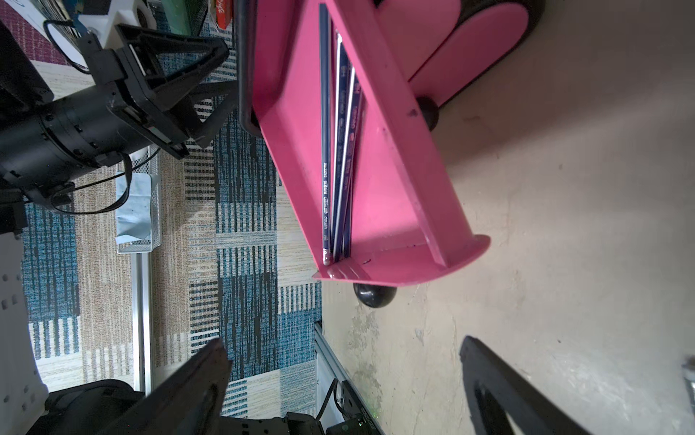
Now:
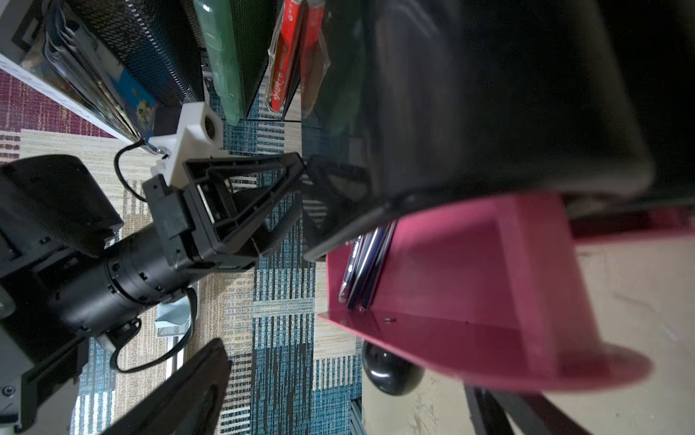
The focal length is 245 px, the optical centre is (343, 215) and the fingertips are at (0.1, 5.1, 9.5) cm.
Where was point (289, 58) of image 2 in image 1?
out of view
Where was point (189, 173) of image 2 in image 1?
[122, 33]
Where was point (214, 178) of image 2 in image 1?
[146, 46]
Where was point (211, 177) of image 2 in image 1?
[143, 43]
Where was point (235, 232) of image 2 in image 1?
[164, 86]
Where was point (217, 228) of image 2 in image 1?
[148, 80]
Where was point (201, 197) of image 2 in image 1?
[133, 53]
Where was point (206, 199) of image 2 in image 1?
[138, 56]
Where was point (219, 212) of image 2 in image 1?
[150, 69]
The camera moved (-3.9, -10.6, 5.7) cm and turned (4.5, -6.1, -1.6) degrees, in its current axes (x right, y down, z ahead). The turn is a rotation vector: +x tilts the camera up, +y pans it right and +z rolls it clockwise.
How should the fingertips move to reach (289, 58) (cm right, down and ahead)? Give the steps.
Match in image 1: out of view, so can't triangulate
Depth ~ 25.6 cm
Right of the camera ~ -5.7 cm
Down from the camera ~ -15.4 cm
Offset = (right, down, depth) - fingertips = (-5.7, -15.4, 25.6) - (0.1, 5.1, 9.5) = (-5.8, -20.5, 16.1) cm
Would the fingertips close on that exact spot? no
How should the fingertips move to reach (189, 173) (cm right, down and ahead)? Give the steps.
Match in image 1: (122, 33)
Lens distortion: small, but non-square pixels can throw off triangulation
Depth ~ 16.5 cm
Right of the camera = (x - centre x) * depth / focal length = (189 - 343) * 16.5 / 245 = -10.4 cm
Down from the camera = (y - centre y) * depth / focal length = (173 - 215) * 16.5 / 245 = -2.8 cm
Offset = (right, down, depth) - fingertips = (-10.4, -2.8, 16.5) - (0.1, 5.1, 9.5) = (-10.5, -7.9, 7.0) cm
Would the fingertips close on that exact spot? no
